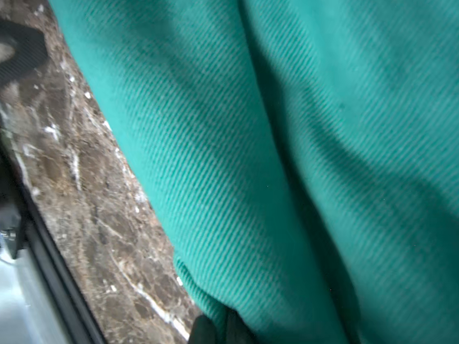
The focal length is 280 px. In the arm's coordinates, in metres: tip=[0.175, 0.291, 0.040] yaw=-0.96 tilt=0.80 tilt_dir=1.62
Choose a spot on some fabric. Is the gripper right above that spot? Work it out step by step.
Fabric: at (349, 80)
Going straight down, the gripper lands at: (267, 287)
Error right in the image ≈ 0.038 m
Error up in the image ≈ 0.072 m
Image right, in the arm's axes = (cos(yaw), sin(yaw)) = (cos(-0.96), sin(-0.96)) = (0.574, -0.819)
Image up, in the arm's axes = (-sin(yaw), cos(yaw)) = (0.819, 0.574)
Move = error right * image right + error up * image up = 0.038 * (0.574, -0.819) + 0.072 * (0.819, 0.574) = (0.081, 0.010) m
New position = tip + move = (0.175, 0.291) + (0.081, 0.010) = (0.256, 0.301) m
Length of the move = sqrt(0.081^2 + 0.010^2) = 0.082 m
Lined up (within 0.02 m)? 0.082 >= 0.02, so no
